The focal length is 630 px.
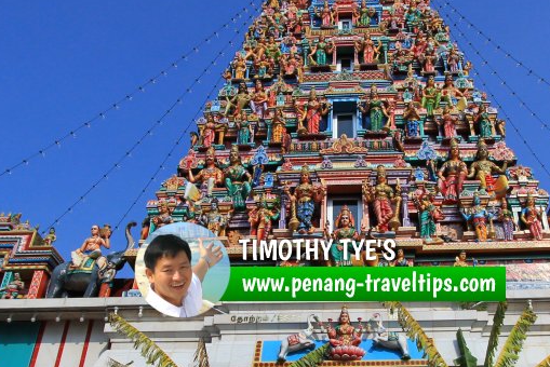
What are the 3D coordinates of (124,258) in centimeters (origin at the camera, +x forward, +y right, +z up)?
(1564, -364, -188)

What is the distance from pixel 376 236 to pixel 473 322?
13.0 feet

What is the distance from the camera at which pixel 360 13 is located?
24998 mm

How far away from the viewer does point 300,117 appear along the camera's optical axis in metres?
19.9

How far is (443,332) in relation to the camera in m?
12.2

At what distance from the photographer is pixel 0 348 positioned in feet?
45.2

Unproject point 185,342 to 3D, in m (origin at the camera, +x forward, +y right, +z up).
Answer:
(12.97, -1.85, -3.33)

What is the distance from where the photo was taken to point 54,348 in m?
13.6

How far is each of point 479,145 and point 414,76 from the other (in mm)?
4579

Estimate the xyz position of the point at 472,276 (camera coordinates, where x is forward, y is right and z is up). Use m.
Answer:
(13.36, 4.35, -2.04)

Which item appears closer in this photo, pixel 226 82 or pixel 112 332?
pixel 112 332

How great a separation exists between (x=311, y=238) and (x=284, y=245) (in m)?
0.78

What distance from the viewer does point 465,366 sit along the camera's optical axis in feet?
30.9

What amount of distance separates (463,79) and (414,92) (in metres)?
1.83

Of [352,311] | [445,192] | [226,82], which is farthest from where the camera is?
[226,82]

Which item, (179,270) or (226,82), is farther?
(226,82)

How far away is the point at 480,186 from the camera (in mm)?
16560

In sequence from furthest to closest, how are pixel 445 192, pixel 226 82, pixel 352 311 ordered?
pixel 226 82 > pixel 445 192 > pixel 352 311

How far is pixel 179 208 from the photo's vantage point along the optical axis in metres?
17.1

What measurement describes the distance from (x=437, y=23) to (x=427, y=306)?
14511mm

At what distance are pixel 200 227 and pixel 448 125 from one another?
8147 millimetres

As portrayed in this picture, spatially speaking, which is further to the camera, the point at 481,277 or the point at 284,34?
the point at 284,34

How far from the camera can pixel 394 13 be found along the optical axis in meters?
24.8
